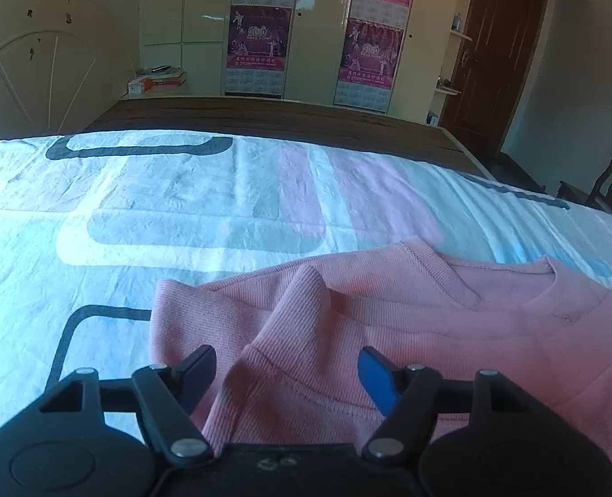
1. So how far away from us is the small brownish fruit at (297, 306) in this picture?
I can't find the small brownish fruit in this picture.
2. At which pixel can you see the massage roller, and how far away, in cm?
I can't find the massage roller in this picture.
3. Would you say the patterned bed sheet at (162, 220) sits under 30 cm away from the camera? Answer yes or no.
Yes.
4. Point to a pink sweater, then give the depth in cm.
(454, 328), 20.5 cm
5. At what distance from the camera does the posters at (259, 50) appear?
About 191.1 cm.
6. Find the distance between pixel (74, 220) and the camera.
About 24.4 cm.
